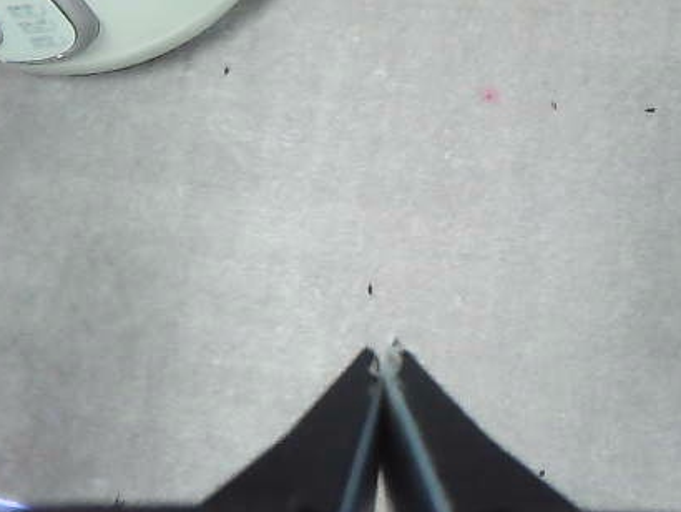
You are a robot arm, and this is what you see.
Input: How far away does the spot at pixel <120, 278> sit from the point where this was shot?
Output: Approximately 0.423 m.
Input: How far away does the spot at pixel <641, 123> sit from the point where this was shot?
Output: Approximately 0.402 m.
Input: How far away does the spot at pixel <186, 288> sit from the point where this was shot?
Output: Approximately 0.415 m.
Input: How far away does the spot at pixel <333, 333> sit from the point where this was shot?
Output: Approximately 0.394 m.
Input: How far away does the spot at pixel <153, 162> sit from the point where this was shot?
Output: Approximately 0.442 m.
